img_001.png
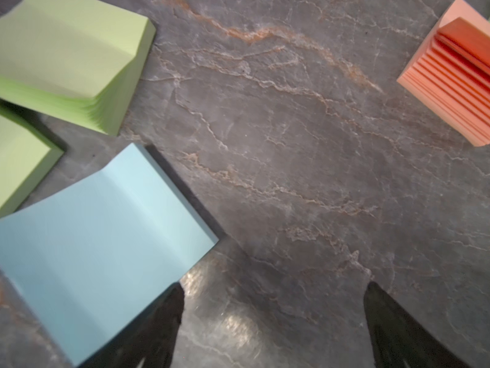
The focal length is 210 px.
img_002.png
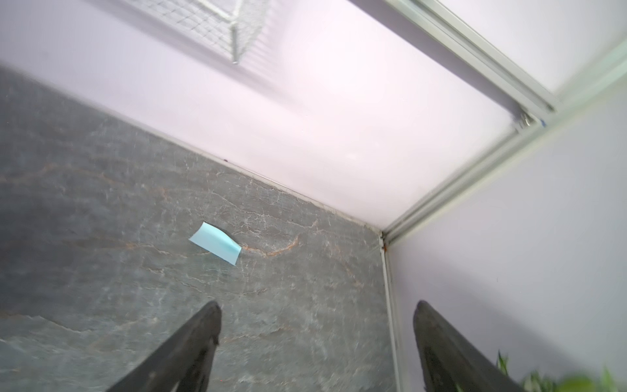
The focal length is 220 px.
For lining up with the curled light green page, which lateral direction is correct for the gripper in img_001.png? left
